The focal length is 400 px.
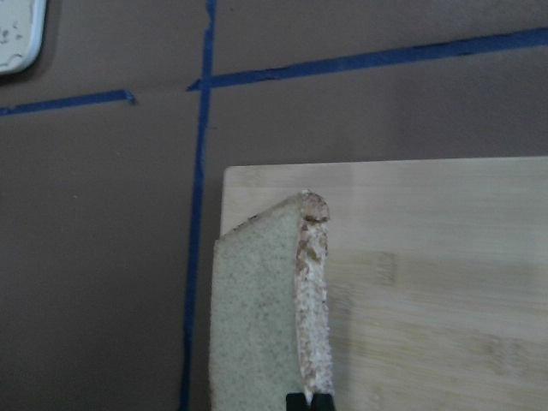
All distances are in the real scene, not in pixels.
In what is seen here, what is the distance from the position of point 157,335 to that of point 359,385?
16.7cm

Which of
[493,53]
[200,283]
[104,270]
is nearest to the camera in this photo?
[493,53]

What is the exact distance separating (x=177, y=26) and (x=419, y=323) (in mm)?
303

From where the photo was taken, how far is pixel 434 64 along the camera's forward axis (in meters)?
0.247

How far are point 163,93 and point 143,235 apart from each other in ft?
0.406

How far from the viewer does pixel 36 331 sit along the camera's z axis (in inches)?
14.97

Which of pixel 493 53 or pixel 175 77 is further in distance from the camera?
pixel 175 77

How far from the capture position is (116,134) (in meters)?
0.362

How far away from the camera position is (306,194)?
0.178m

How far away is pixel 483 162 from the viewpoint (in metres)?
0.219

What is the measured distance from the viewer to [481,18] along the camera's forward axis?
0.780ft

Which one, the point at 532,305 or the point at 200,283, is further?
the point at 200,283

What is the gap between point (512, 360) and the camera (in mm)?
201

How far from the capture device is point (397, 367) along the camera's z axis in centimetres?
22.5

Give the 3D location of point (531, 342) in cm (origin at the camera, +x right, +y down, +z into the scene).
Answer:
(12.9, 6.9, 19.9)

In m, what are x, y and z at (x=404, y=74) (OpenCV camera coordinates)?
(0.083, -0.083, 0.254)

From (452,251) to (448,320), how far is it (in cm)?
3.8
